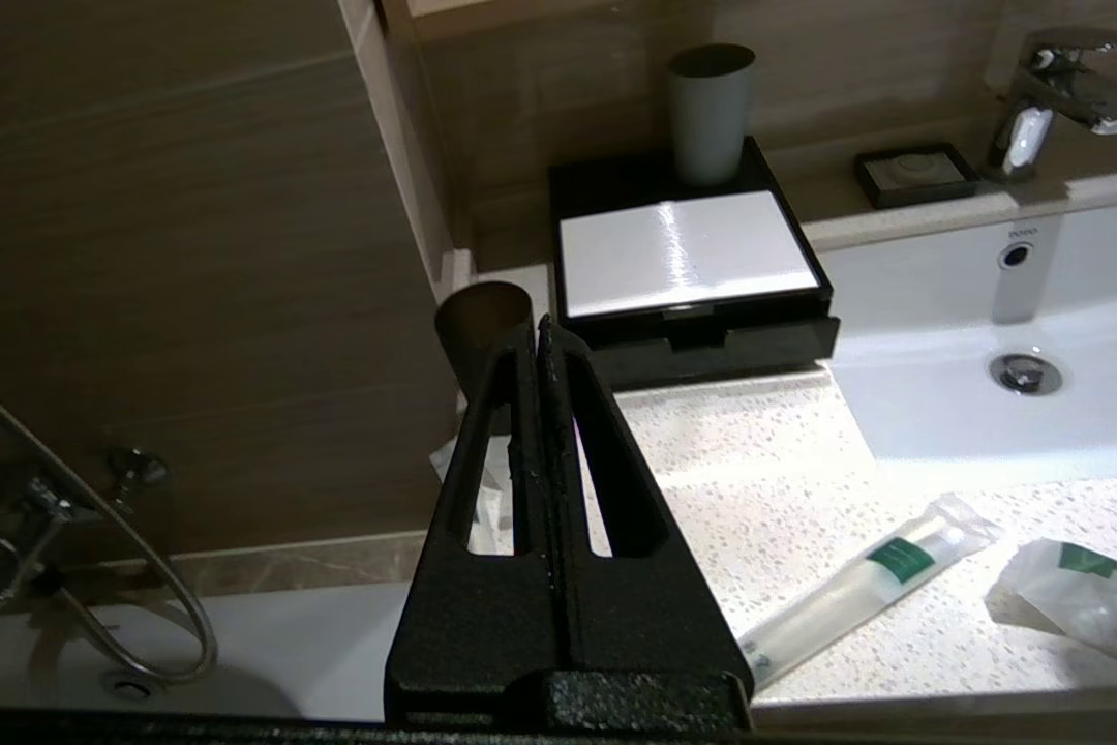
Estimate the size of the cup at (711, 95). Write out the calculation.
Physical span ~ 12.5 cm
Edges: (711, 45), (711, 185)
Apparent span = 185 - 45 = 140 px
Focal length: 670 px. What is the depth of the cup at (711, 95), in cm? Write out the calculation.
Depth = focal length * physical span / apparent span = 670 * 12.5 / 140 = 59.8 cm
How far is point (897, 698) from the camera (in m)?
0.376
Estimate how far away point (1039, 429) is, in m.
0.621
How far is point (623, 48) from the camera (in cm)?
65.6
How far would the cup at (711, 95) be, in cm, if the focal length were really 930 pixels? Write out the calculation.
Depth = focal length * physical span / apparent span = 930 * 12.5 / 140 = 83.0 cm
